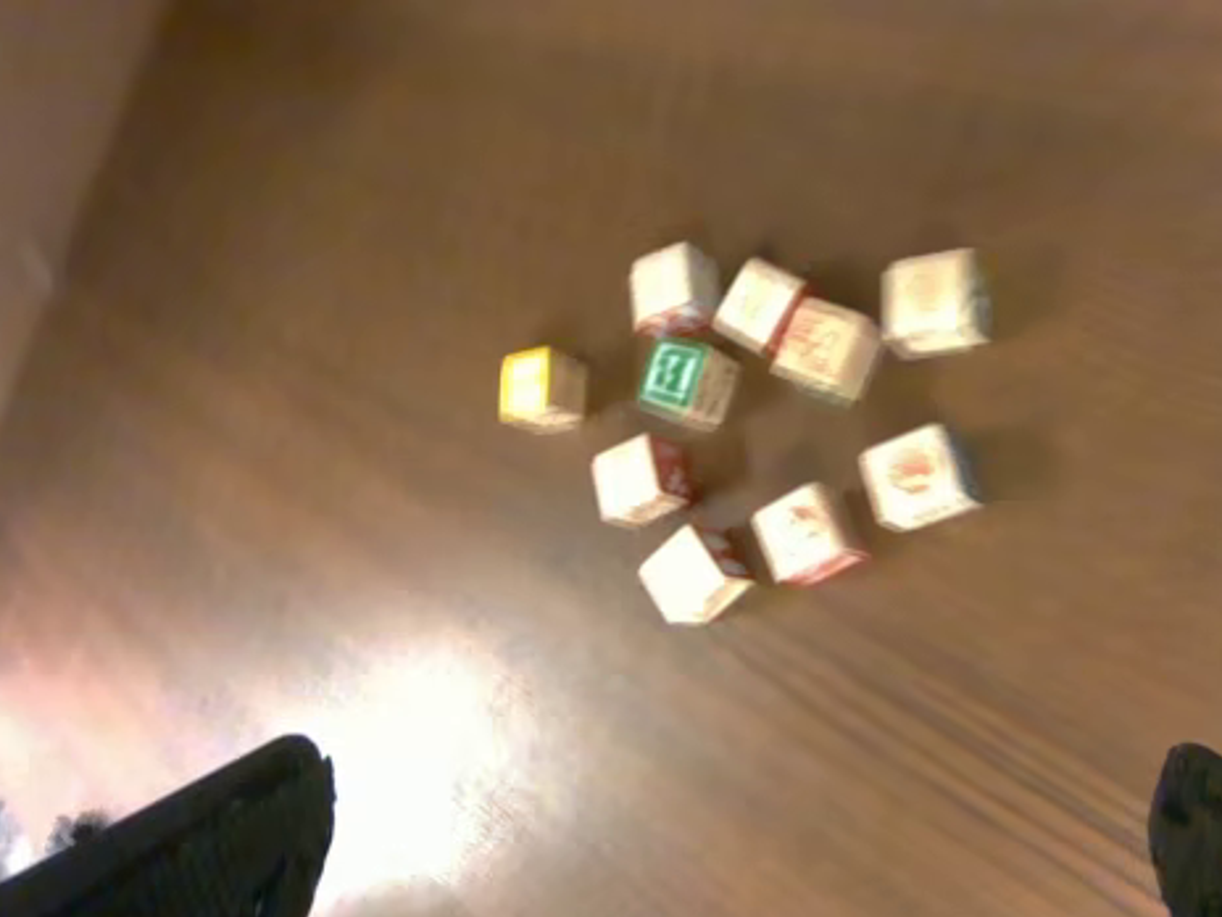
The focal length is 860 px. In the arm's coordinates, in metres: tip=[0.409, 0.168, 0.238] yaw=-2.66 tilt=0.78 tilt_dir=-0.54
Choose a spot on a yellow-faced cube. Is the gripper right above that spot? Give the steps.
Yellow-faced cube: pixel (543, 378)
Going straight down, the gripper lands at: (1054, 700)
Offset right in the picture ≈ -0.223 m
Offset up in the picture ≈ 0.148 m
Picture right, in the arm's axes = (cos(yaw), sin(yaw)) = (cos(-2.66), sin(-2.66)) = (-0.886, -0.463)
Picture up, in the arm's axes = (-sin(yaw), cos(yaw)) = (0.463, -0.886)
Move = offset right * picture right + offset up * picture up = -0.223 * (-0.886, -0.463) + 0.148 * (0.463, -0.886) = (0.266, -0.028) m
New position = tip + move = (0.409, 0.168) + (0.266, -0.028) = (0.675, 0.140) m
Length of the move = sqrt(0.266^2 + (-0.028)^2) = 0.267 m
Lined up (within 0.02 m)? 0.267 >= 0.02, so no
